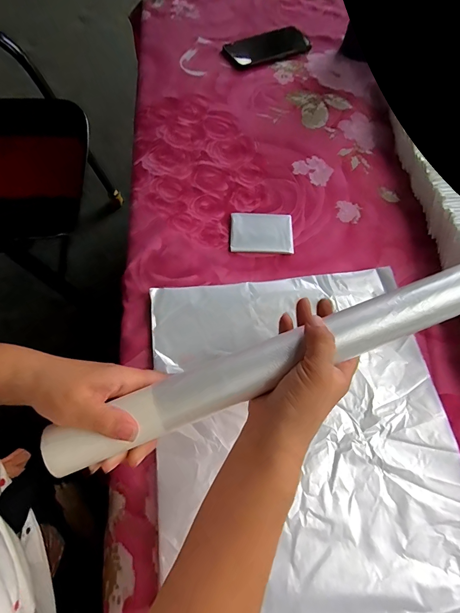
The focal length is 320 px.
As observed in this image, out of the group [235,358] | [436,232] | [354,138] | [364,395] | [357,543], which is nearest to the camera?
[235,358]

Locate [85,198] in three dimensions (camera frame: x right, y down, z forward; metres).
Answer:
(-0.471, -0.353, 1.040)

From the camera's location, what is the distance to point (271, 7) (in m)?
0.653

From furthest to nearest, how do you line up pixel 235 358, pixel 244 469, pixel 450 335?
pixel 450 335, pixel 235 358, pixel 244 469

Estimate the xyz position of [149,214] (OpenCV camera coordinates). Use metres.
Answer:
(-0.114, -0.129, 0.450)

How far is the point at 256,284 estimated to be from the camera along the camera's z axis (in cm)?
40.4

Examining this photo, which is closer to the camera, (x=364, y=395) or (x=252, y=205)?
(x=364, y=395)

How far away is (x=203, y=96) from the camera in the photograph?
541mm

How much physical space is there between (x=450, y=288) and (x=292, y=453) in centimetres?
19.3

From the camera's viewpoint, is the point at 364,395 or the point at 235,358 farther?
the point at 364,395

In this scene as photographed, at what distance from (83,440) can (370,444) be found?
27.7 cm

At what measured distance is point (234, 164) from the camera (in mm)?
490

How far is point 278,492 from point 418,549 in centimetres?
19.3

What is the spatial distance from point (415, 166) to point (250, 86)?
1.006 feet

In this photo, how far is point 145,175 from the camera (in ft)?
1.599

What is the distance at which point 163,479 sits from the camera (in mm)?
319

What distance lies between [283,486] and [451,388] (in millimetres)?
261

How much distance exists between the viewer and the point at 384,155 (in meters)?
0.508

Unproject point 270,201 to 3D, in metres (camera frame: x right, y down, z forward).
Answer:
(0.059, -0.155, 0.470)

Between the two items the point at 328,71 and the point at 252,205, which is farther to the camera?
the point at 328,71

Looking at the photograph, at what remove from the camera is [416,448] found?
33.1 cm

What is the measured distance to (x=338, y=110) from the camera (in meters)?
0.540

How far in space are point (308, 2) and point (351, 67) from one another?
0.235 meters
